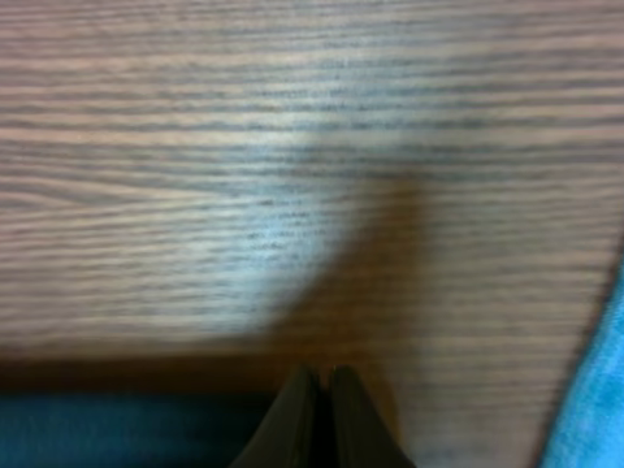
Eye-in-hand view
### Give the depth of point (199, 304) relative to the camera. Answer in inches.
5.1 inches.

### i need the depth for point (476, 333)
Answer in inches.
4.8 inches.

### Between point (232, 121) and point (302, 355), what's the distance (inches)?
2.8 inches.

